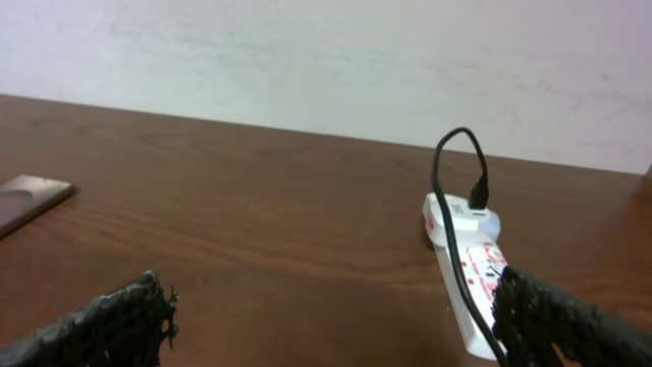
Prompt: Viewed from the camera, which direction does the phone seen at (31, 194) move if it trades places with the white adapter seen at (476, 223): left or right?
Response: right

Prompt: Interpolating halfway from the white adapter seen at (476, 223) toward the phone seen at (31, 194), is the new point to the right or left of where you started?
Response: left

